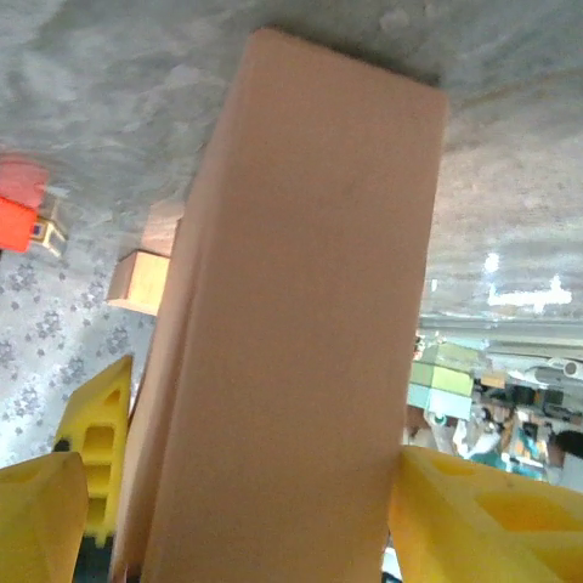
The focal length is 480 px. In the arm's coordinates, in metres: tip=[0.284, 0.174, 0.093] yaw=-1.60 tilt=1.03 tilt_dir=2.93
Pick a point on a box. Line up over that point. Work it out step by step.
Box: at (307, 316)
Spot straight below the gripper: (336, 90)
Gap right in the image ≈ 0.004 m
Gap up in the image ≈ 0.015 m, ignoring height (the point only appears below the landing spot because of the viewpoint)
Image right, in the arm's axes = (cos(yaw), sin(yaw)) = (cos(-1.60), sin(-1.60)) = (-0.029, -1.000)
Image up, in the arm's axes = (-sin(yaw), cos(yaw)) = (1.000, -0.029)
Move = gap right × image right + gap up × image up = 0.004 × (-0.029, -1.000) + 0.015 × (1.000, -0.029) = (0.015, -0.004) m
Target = tip + move = (0.284, 0.174) + (0.015, -0.004) = (0.299, 0.170) m
Length of the move = √(0.015² + (-0.004)²) = 0.016 m
Lined up before the move (within 0.02 m)? 0.016 < 0.02, so yes
